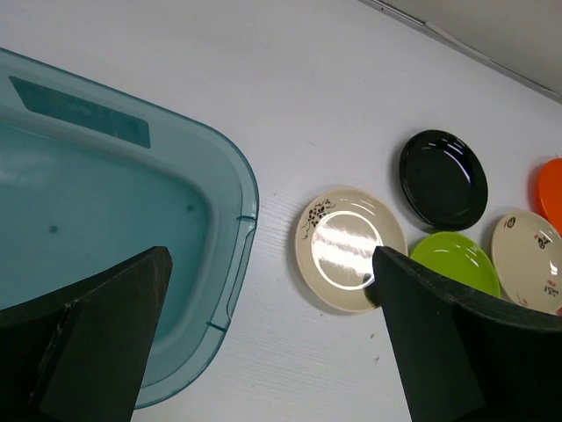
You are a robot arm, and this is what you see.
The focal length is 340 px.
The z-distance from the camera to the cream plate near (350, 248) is 42.9 cm.
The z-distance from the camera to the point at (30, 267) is 32.4 cm.
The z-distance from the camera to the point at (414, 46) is 55.1 cm.
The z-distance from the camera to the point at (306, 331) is 38.9 cm.
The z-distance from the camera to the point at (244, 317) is 37.3 cm.
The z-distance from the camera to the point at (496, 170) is 53.8 cm.
